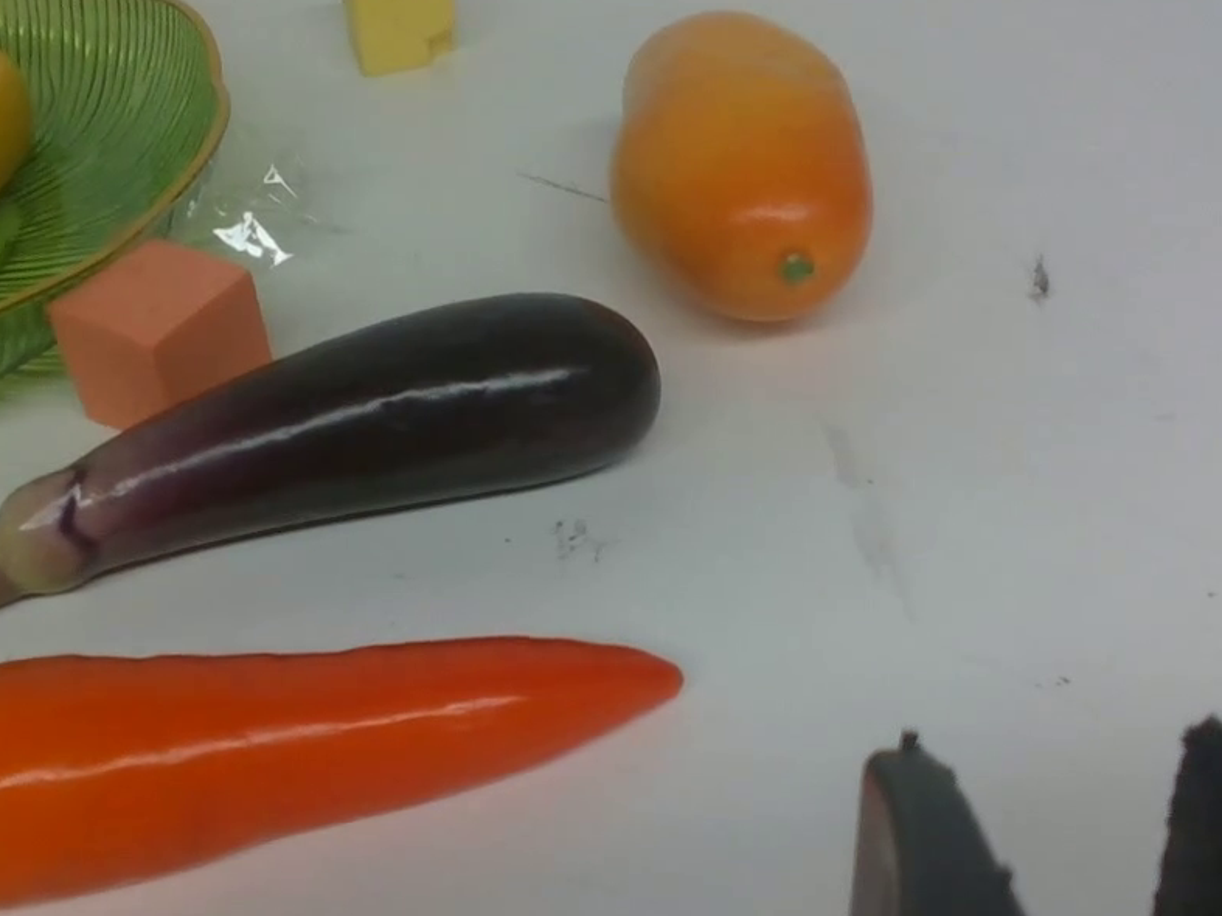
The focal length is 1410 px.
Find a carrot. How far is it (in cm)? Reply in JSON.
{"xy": [89, 772], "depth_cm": 24.7}
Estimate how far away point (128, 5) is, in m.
0.456
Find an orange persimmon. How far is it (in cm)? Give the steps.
Pixel: (738, 159)
Endpoints: (611, 166), (867, 166)
Size in pixels = 867 − 611 = 256 px
Actual size ≈ 6.4 cm
Depth = focal length × actual size / size in pixels = 1410 × 6.4 / 256 = 35.2 cm
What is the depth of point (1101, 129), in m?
0.429
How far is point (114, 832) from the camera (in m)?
0.249
